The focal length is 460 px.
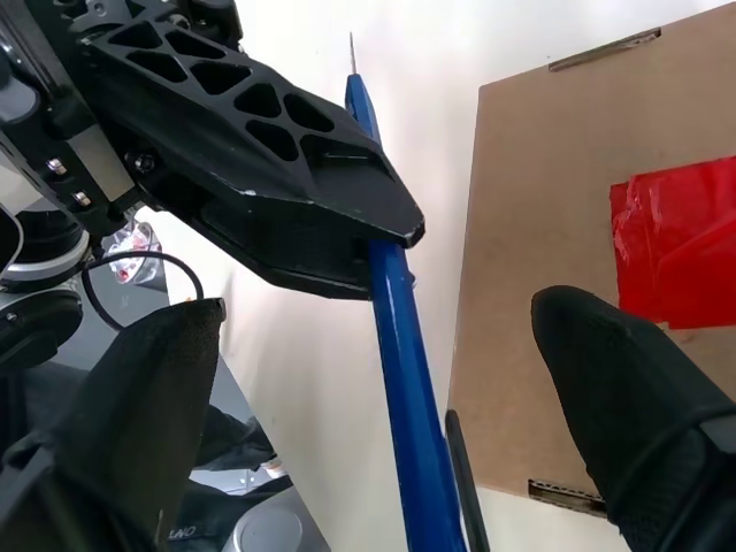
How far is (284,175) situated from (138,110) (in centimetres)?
3.6

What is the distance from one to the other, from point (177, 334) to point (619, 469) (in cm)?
7.4

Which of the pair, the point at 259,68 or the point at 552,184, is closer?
the point at 259,68

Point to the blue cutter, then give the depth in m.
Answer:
[397,312], 0.083 m

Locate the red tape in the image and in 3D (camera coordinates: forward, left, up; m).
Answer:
[673,242], at (0.127, -0.090, 0.008)

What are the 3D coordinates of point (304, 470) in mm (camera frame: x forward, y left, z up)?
(258, 31, -115)

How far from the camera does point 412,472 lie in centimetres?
6.8

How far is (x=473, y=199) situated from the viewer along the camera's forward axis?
177 mm

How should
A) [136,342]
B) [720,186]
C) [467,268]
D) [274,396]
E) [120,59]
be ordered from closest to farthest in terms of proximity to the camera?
1. [136,342]
2. [120,59]
3. [720,186]
4. [467,268]
5. [274,396]

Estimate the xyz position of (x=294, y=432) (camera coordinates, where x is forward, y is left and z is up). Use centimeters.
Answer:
(27.1, 3.8, -9.8)

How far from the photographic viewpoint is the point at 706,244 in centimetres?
12.2

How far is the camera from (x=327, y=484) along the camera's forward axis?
0.801 ft

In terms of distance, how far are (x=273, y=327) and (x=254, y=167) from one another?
0.246 meters

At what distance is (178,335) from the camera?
0.249ft

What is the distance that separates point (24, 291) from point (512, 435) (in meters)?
0.282

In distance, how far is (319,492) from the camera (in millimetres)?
246

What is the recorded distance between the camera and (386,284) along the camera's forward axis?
0.086 metres

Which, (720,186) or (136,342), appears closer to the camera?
(136,342)

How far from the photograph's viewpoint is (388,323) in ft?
0.272
